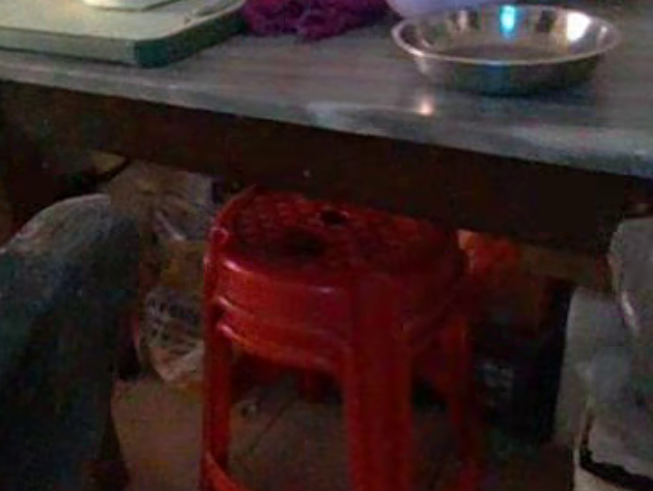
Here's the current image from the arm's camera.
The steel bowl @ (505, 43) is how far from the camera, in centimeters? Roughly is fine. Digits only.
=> 56
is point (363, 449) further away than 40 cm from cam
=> yes
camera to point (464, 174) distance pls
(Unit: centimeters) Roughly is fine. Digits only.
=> 47
